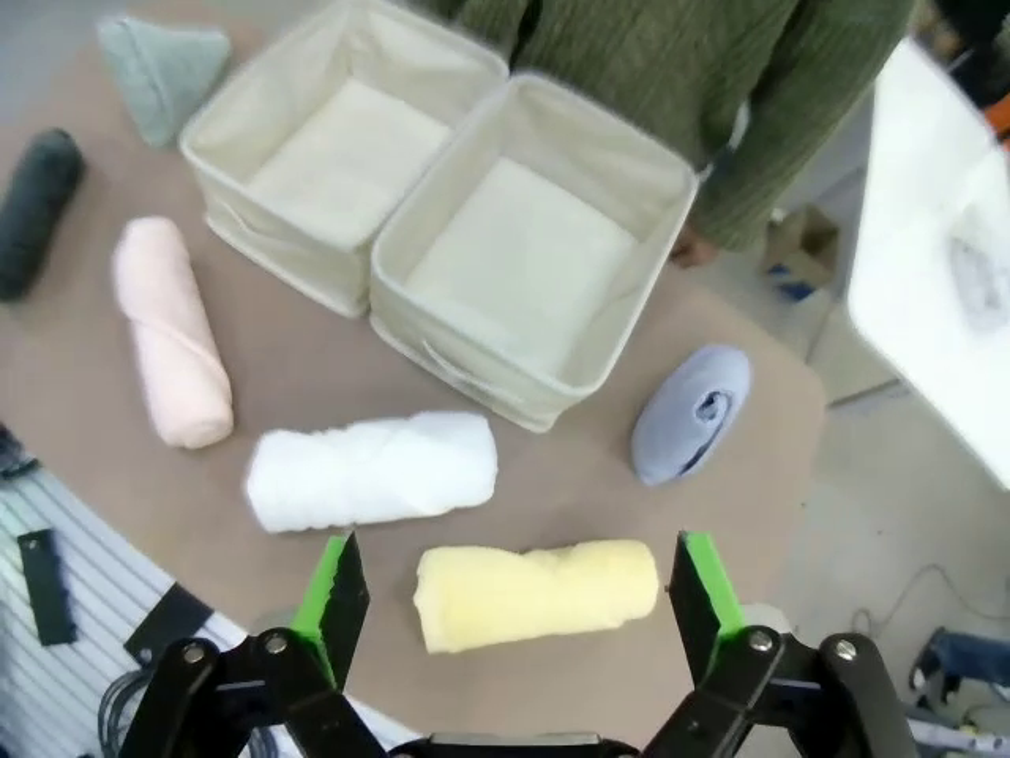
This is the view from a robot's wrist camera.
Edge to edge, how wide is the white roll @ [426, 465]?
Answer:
Just about 86 millimetres.
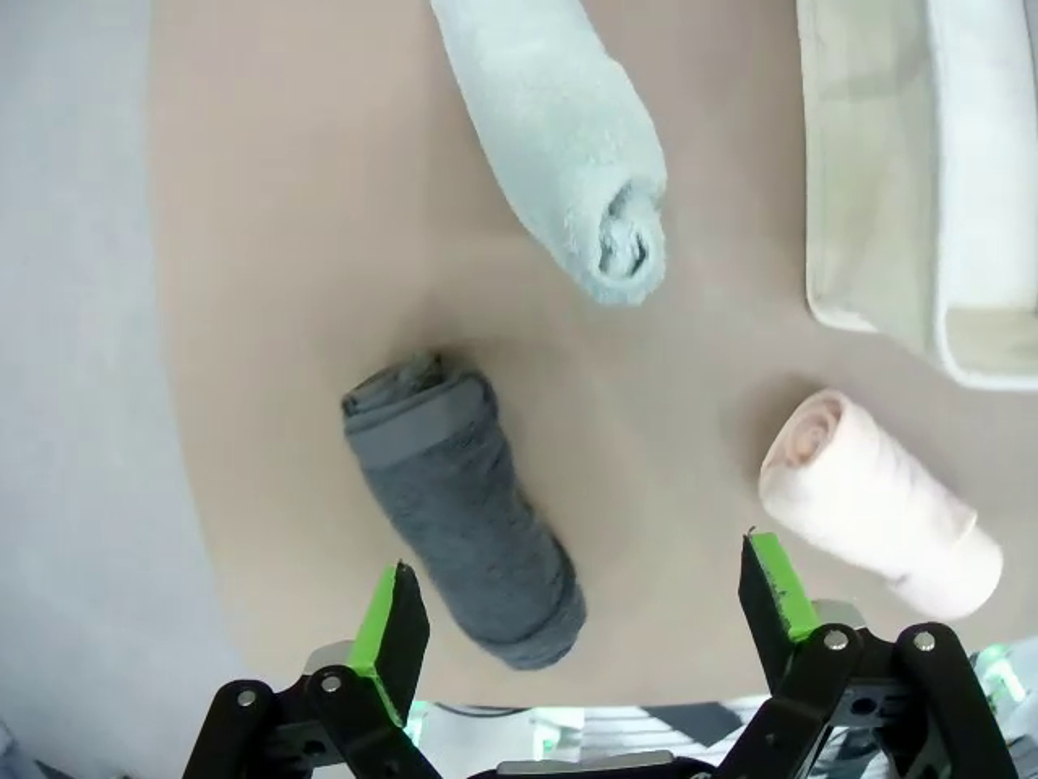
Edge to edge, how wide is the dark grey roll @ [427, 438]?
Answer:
Just about 68 millimetres.
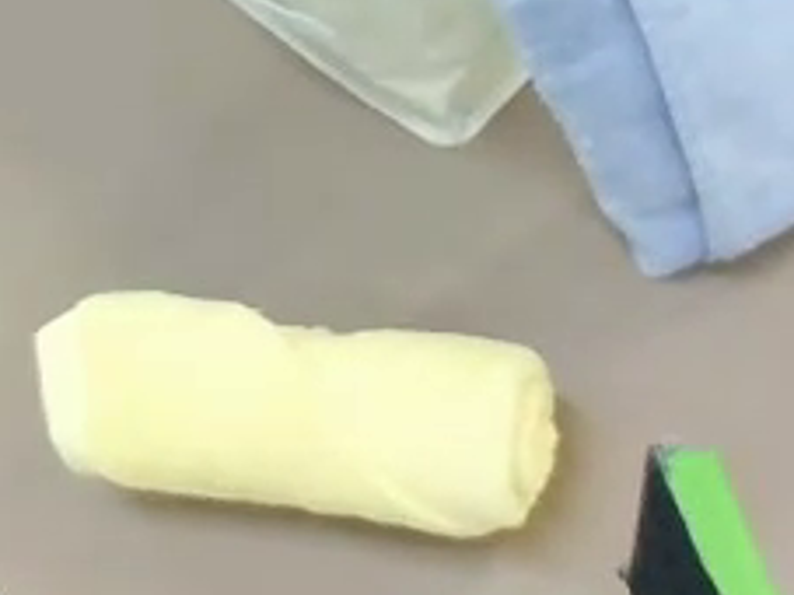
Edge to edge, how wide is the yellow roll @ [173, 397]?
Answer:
Just about 77 millimetres.
